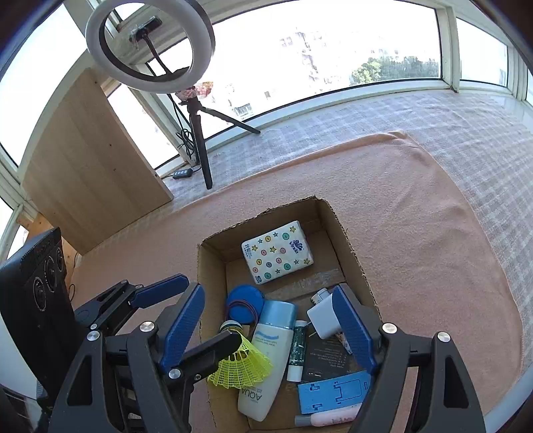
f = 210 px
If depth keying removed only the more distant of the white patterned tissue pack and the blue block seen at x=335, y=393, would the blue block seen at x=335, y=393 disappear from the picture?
no
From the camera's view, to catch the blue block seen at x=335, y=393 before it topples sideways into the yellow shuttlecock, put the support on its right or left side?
left
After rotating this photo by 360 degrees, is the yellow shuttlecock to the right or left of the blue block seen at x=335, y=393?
left
